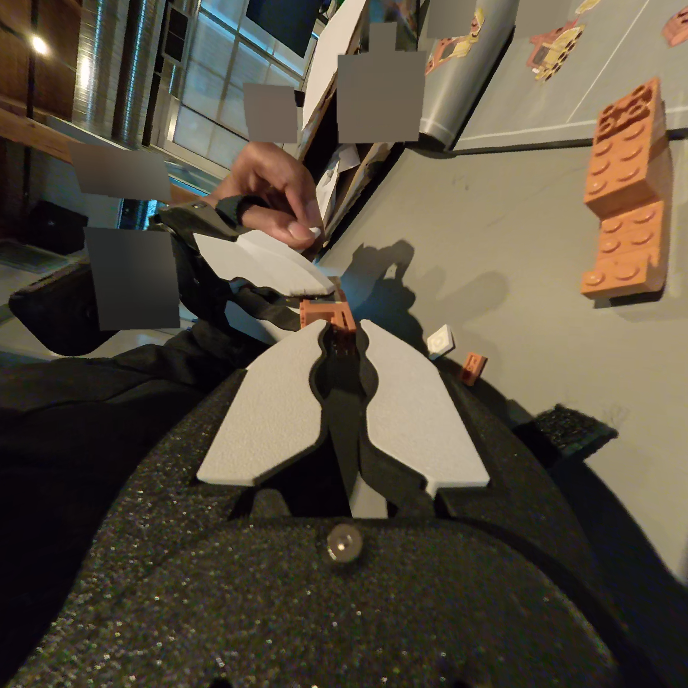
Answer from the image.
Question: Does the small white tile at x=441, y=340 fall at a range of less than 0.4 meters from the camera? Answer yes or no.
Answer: Yes.

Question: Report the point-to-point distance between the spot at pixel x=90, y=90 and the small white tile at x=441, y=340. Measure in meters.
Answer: 5.16 meters.

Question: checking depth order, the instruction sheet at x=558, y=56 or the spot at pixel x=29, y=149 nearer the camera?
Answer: The instruction sheet at x=558, y=56.

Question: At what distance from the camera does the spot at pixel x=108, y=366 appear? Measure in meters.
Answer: 0.33 meters.

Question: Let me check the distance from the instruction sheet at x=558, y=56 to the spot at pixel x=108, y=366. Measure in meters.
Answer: 0.46 meters.

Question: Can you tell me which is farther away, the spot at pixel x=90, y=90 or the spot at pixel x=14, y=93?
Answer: The spot at pixel x=90, y=90.

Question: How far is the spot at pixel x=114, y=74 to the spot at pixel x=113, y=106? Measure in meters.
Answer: 0.33 meters.

